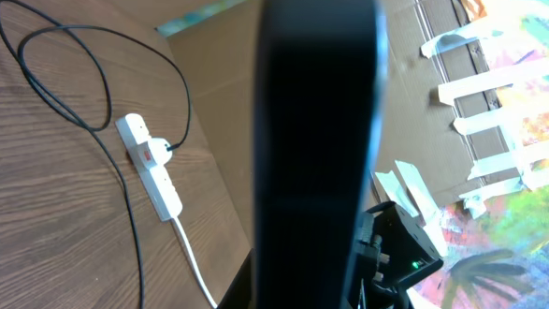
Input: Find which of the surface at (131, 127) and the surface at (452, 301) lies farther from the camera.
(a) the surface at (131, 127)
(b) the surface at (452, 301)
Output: (b)
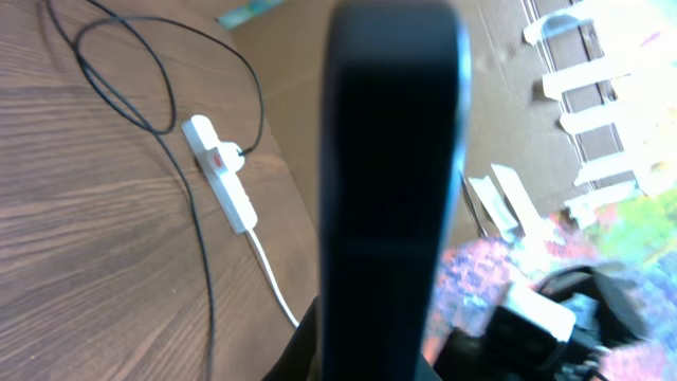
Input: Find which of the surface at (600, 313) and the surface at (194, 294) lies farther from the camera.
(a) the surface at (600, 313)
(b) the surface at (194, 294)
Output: (b)
